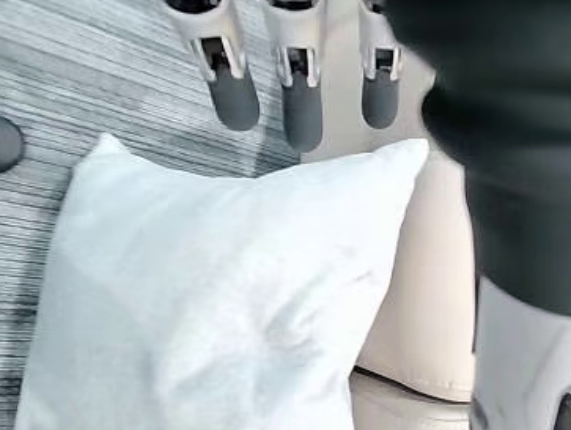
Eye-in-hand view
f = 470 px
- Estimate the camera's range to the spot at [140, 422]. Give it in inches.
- about 13.6 in
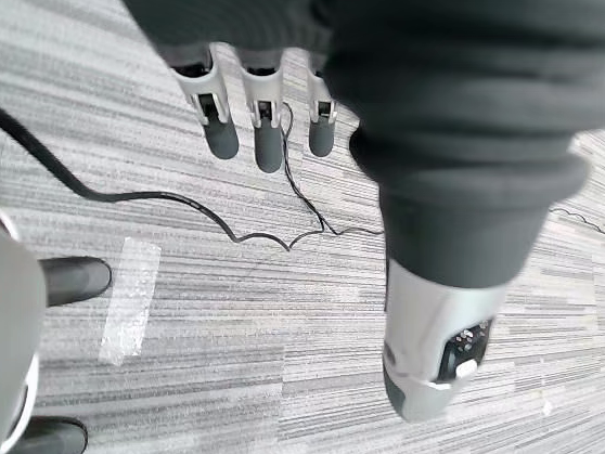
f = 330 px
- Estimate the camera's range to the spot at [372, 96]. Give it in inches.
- about 2.5 in
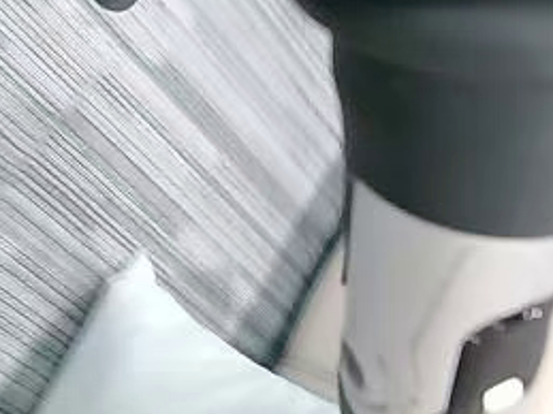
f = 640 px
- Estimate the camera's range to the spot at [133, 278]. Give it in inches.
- about 26.5 in
